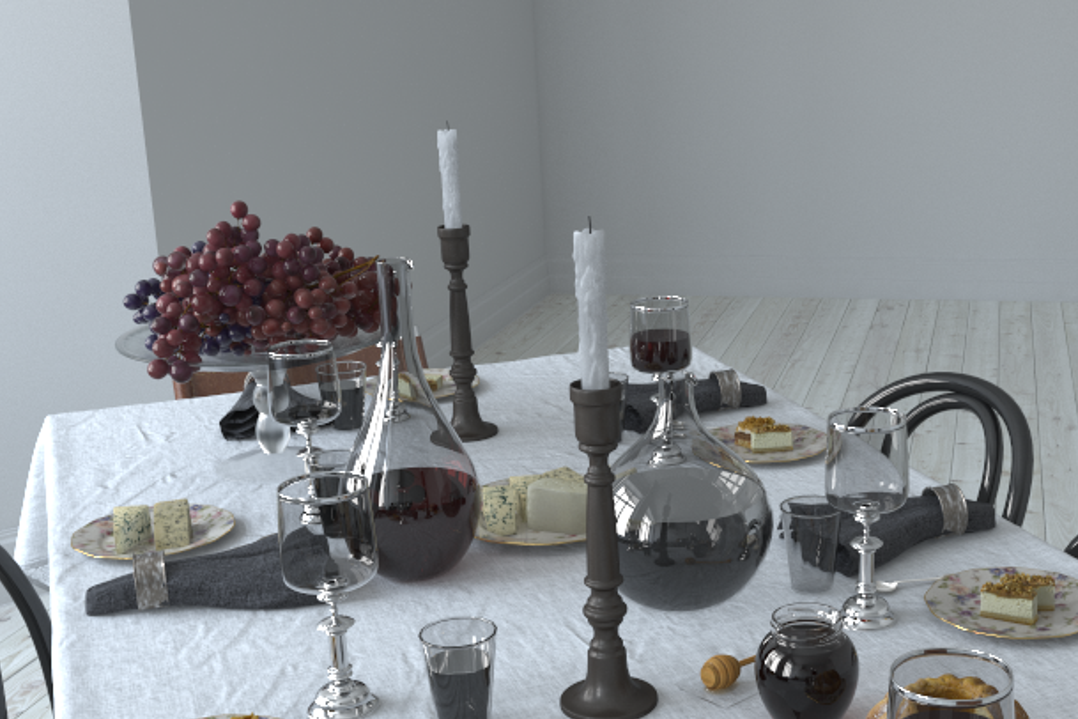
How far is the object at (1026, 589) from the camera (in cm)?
160.3
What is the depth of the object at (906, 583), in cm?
167.3
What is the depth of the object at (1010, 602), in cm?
157.9
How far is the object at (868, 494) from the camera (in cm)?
156.3
